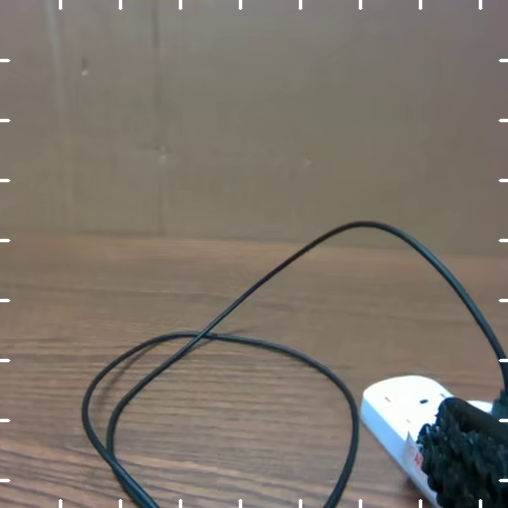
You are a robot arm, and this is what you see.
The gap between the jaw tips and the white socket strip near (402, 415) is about 25.9 centimeters.
